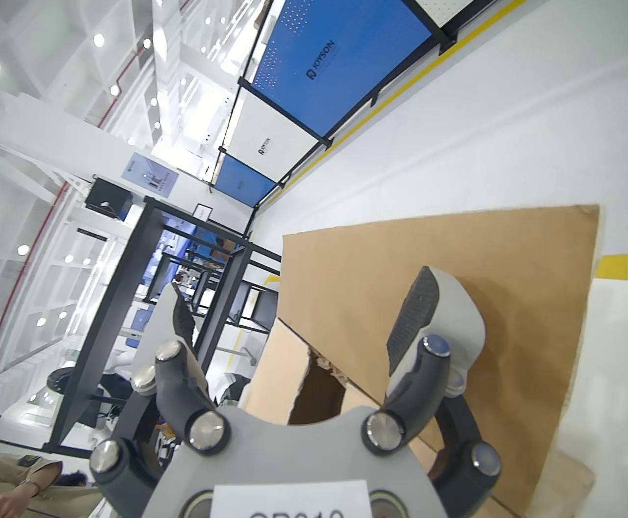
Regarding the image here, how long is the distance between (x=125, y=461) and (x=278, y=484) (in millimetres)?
44

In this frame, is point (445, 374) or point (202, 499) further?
point (445, 374)

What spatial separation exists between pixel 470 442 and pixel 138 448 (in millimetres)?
96

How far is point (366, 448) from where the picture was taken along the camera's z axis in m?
0.056

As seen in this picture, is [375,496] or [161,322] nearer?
[375,496]

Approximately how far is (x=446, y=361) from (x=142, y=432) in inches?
3.71

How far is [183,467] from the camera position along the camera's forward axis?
51mm

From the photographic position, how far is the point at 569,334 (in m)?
0.085

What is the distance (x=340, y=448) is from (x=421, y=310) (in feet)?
0.173

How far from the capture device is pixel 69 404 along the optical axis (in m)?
0.546

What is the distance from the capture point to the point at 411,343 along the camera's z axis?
0.265 feet

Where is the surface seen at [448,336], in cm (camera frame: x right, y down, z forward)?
(4.6, 2.8, 7.7)

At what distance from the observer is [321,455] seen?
0.054 m

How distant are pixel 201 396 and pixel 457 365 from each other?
81 mm

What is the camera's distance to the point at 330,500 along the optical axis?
0.148 ft

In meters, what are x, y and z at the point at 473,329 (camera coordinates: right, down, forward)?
(0.055, 0.026, 0.078)

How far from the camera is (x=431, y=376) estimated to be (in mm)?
69

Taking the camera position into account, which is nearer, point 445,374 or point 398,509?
point 398,509

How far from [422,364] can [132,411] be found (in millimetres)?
90

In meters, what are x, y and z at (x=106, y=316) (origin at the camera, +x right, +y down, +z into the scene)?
(-0.557, 0.176, 0.628)

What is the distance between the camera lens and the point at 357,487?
48 millimetres
